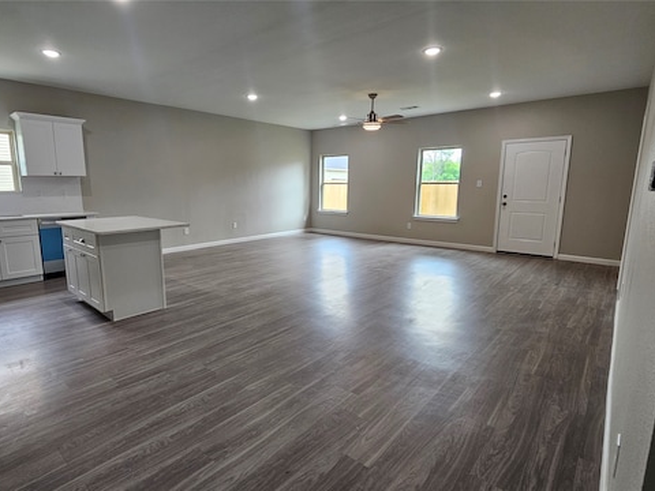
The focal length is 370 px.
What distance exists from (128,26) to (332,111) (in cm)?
442

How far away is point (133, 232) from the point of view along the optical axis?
10.8ft

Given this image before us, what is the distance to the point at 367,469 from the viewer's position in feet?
5.61

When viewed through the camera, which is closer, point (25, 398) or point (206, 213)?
point (25, 398)

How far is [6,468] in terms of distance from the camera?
61.2 inches

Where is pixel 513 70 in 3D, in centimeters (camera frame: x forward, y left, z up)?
(477, -226, 216)

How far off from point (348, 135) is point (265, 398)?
7.66 m

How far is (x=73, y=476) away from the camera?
154 cm

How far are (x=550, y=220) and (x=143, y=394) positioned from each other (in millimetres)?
6822

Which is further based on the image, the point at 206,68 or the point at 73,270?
the point at 206,68

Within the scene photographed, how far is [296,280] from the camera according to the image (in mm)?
4907

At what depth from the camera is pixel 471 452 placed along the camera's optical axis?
1.87 meters

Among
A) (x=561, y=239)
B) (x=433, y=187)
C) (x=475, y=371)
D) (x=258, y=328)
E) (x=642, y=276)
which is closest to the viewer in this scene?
(x=642, y=276)

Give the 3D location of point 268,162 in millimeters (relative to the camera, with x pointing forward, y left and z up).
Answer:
(8482, 1433, 1939)

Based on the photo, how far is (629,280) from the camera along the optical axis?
260 cm

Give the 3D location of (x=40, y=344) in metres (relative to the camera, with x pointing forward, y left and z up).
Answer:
(2.76, 2.35, -0.81)

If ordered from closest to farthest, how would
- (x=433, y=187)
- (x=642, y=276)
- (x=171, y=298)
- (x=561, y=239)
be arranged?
(x=642, y=276) → (x=171, y=298) → (x=561, y=239) → (x=433, y=187)

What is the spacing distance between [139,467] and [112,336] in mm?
1701

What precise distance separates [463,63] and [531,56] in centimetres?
69

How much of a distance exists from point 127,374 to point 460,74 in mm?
4997

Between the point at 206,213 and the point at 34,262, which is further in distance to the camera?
the point at 206,213

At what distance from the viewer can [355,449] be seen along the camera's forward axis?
183 cm

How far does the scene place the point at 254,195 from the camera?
828cm
